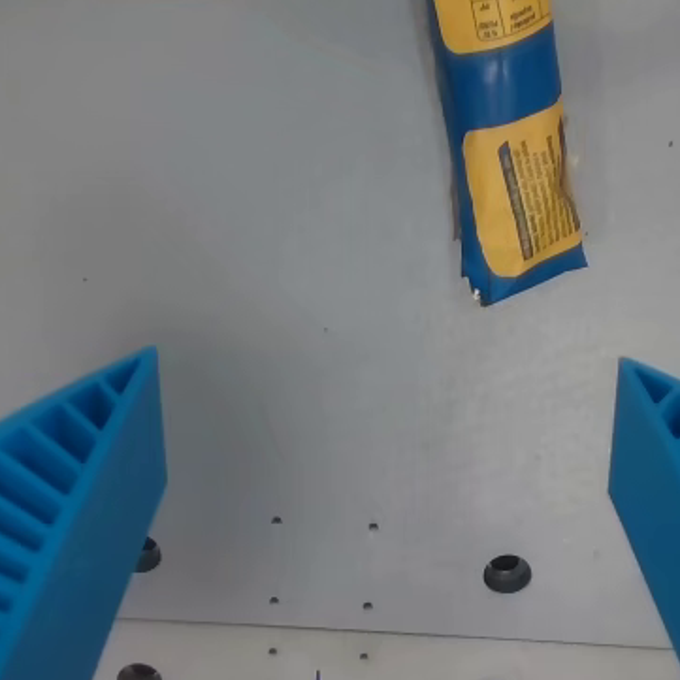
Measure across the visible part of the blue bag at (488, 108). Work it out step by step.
True size ≈ 3.5 cm
Edges: (445, 114), (563, 98)
Size in pixels = √((563 - 445)² + (114 - 98)²) = 119 px
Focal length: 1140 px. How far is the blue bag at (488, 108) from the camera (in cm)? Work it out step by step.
Depth = focal length × true size / size in pixels = 1140 × 3.5 / 119 = 33.5 cm
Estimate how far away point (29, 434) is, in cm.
11.8
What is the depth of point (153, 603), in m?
0.44
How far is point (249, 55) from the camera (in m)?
0.35
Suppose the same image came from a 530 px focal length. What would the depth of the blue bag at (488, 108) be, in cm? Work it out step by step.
Depth = focal length × true size / size in pixels = 530 × 3.5 / 119 = 15.6 cm
